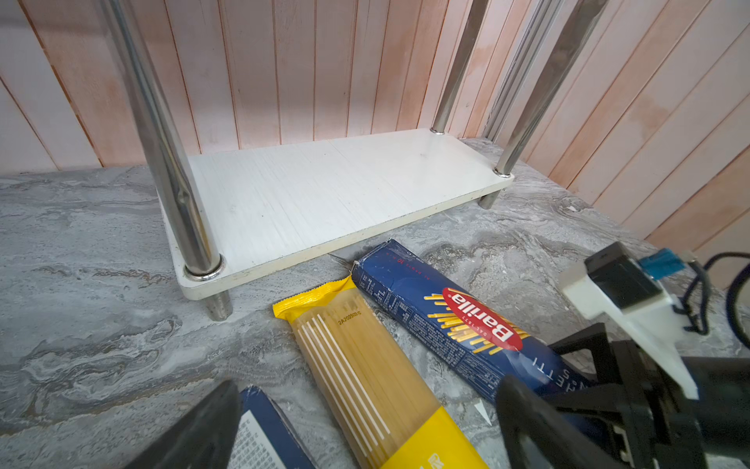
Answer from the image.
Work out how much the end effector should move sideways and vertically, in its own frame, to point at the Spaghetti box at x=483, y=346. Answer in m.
Right 0.106m, down 0.096m

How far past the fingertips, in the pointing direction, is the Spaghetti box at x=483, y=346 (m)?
~0.109m

